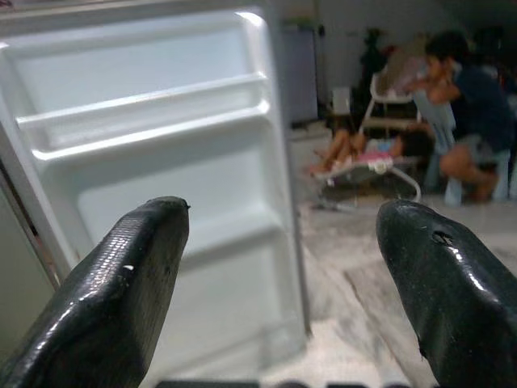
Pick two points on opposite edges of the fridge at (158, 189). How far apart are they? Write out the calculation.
True size ≈ 40.4 cm
Endpoints: (22, 204), (290, 175)
Size in the image = √((290 - 22)² + (204 - 175)²) = 270 px
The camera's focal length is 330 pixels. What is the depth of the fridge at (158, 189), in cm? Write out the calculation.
Distance = focal length × true size / size in the image = 330 × 40.4 / 270 = 49.4 cm
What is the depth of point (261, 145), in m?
0.570
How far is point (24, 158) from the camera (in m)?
0.453
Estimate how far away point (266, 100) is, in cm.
53.6
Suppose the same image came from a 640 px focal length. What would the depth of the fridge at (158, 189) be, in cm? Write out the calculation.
Distance = focal length × true size / size in the image = 640 × 40.4 / 270 = 95.8 cm
